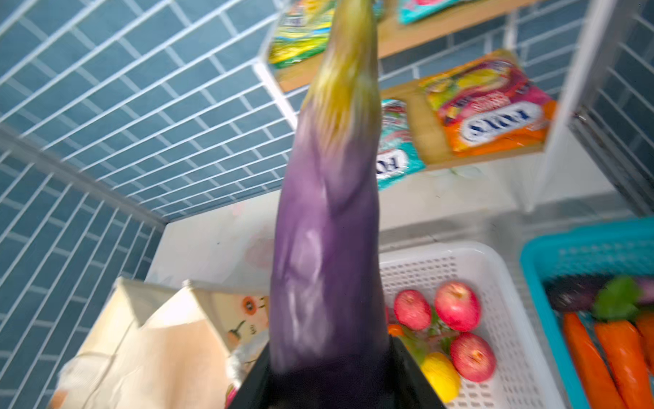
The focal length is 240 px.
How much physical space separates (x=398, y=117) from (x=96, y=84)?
59.4 cm

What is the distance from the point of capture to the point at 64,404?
26.7 centimetres

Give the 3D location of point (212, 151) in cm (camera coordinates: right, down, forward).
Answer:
(-29.4, -12.5, 64.1)

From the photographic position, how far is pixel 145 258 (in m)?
0.818

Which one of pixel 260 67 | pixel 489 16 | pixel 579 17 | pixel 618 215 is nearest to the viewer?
pixel 489 16

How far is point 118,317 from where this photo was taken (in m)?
0.278

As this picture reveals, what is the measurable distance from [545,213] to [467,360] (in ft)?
0.901

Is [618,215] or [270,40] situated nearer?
[270,40]

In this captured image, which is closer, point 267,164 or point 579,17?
point 579,17

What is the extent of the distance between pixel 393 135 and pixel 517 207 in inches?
10.54

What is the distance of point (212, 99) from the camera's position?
1.729 feet

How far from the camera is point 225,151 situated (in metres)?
0.640

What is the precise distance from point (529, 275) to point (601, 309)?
0.352 ft

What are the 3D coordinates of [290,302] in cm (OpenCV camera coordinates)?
(-1.0, 2.4, 6.4)

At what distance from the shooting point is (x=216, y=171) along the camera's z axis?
27.50 inches

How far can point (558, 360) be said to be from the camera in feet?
0.781

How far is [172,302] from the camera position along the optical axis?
24.8 cm

